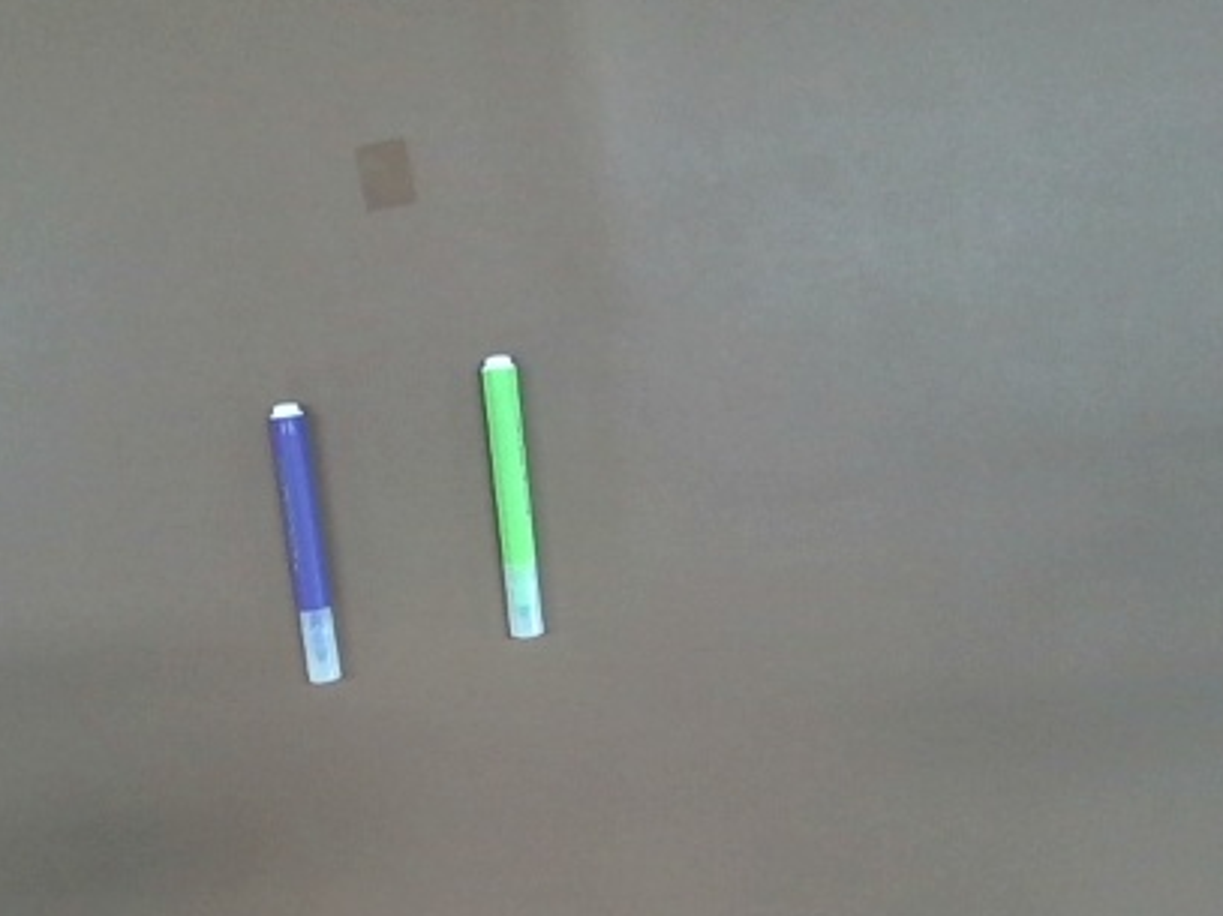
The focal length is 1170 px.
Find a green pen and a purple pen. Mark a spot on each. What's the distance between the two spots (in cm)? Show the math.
Green pen: pixel (497, 373), depth ≈ 54.1 cm
Purple pen: pixel (289, 433), depth ≈ 54.5 cm
Gap in the image plane ≈ 10.1 cm
Depth gap = 54.5 − 54.1 = 0.4 cm
Straight-line distance = √(gap in the image plane² + depth gap²) = √(10.1² + 0.4²) = 10.1 cm
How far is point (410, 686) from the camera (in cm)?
56.6
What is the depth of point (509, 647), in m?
0.564
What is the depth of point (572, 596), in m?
0.561
